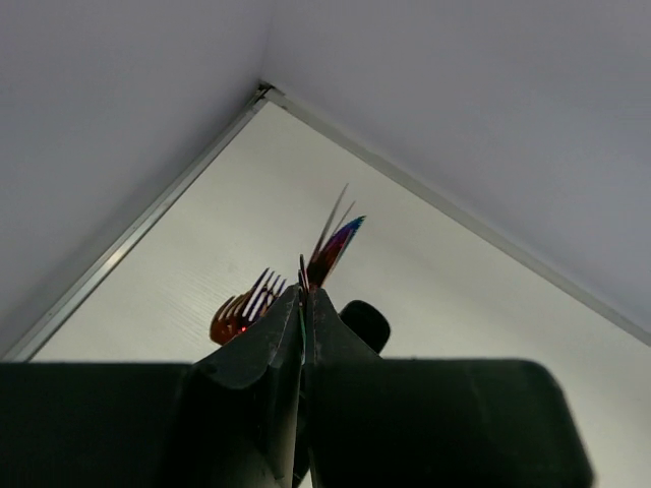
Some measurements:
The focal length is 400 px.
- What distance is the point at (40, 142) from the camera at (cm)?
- 29.3 cm
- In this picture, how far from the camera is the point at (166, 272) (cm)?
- 43.5 cm
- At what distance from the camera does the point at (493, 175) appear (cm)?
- 53.1 cm
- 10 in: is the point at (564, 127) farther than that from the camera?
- Yes
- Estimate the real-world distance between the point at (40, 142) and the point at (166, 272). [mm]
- 181 mm
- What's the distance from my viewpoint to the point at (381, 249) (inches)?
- 20.6 in
